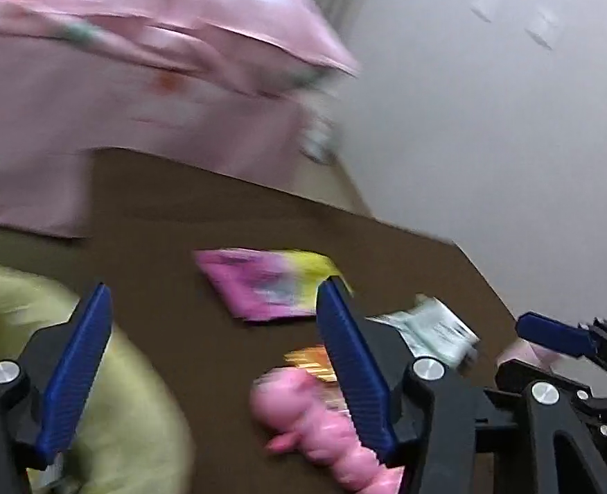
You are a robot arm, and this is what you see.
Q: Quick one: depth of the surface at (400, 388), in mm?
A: 86 millimeters.
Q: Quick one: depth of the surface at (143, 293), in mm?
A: 249 millimeters.
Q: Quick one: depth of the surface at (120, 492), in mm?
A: 139 millimeters.
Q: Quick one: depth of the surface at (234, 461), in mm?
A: 192 millimeters.
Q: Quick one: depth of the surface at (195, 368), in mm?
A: 225 millimeters.
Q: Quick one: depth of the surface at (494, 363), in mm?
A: 427 millimeters.
